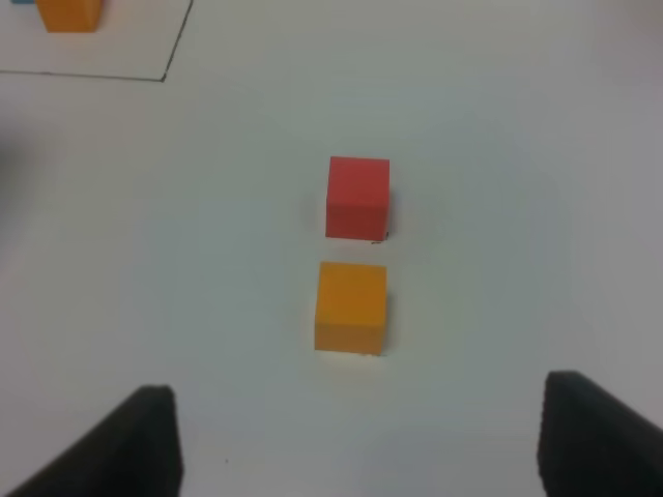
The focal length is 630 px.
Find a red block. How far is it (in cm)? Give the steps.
Pixel: (357, 192)
Edges: (355, 238), (360, 158)
Apparent size = sqrt((360 - 355)**2 + (238 - 158)**2) = 80 px
Physical size ~ 5.5 cm
Depth = focal length * physical size / apparent size = 630 * 5.5 / 80 = 43.3 cm
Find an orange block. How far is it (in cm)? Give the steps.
Pixel: (350, 310)
Edges: (348, 351), (355, 265)
Apparent size = sqrt((355 - 348)**2 + (351 - 265)**2) = 86 px
Physical size ~ 5.4 cm
Depth = focal length * physical size / apparent size = 630 * 5.4 / 86 = 39.6 cm
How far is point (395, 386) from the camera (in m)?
0.382
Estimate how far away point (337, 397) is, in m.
0.377
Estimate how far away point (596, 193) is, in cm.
47.1
